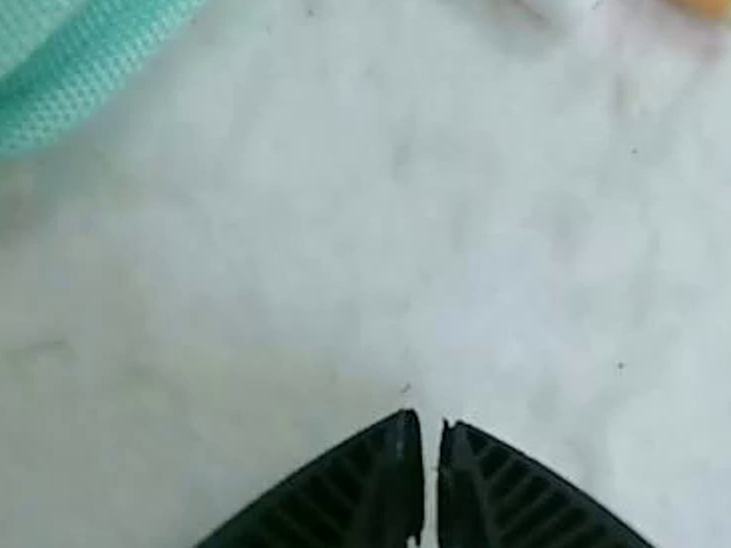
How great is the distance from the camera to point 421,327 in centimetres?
14.6

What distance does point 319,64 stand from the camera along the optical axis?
0.155m

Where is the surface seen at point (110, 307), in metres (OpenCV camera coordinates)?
(-0.040, 0.006, 0.151)

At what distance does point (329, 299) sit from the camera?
5.83 inches

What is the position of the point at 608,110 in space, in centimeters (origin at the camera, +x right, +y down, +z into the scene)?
(4.1, -2.8, 15.0)

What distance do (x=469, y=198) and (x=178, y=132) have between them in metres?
0.049

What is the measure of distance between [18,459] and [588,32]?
117 mm

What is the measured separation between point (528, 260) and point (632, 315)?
0.064ft

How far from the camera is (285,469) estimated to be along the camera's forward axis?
0.147 m

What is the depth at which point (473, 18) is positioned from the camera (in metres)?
0.154

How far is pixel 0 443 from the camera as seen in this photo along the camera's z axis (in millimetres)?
152

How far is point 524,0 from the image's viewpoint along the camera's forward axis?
0.155m

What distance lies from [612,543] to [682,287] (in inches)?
2.24

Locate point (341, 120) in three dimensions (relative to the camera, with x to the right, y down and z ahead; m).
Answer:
(-0.004, -0.026, 0.153)

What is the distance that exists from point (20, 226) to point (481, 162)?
0.076 meters

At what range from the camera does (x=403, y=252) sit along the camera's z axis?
0.149 meters

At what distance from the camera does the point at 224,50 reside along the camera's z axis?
0.157m
